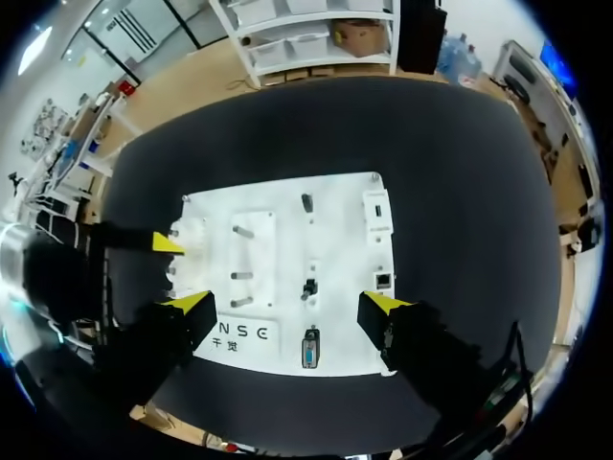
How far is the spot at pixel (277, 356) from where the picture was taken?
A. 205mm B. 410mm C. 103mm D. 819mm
A.
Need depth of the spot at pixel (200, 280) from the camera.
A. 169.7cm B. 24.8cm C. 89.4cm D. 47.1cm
B.
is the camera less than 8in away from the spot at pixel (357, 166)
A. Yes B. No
B.
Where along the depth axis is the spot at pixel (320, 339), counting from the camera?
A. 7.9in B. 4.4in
A.
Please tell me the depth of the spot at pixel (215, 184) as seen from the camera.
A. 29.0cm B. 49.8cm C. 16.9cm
A.
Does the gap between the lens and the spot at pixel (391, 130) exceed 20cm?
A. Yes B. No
A.
